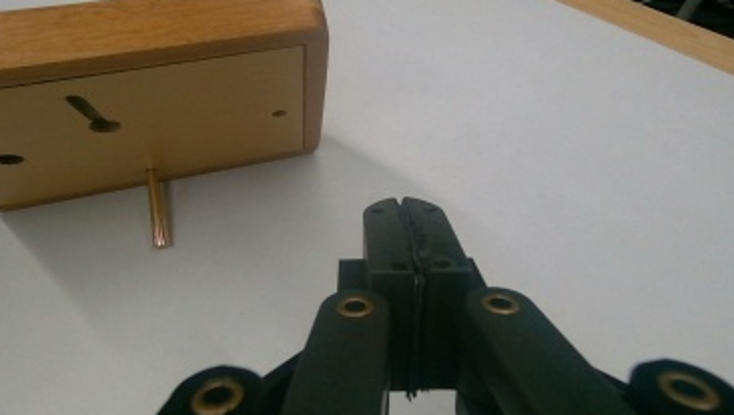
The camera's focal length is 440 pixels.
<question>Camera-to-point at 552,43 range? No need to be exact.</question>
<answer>33 cm</answer>
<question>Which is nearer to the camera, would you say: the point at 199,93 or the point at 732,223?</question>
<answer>The point at 199,93</answer>
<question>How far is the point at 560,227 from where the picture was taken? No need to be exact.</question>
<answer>23 cm</answer>
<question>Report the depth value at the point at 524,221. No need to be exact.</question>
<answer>23 cm</answer>
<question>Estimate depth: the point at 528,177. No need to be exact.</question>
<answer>25 cm</answer>
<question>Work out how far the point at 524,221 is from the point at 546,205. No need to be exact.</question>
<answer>2 cm</answer>
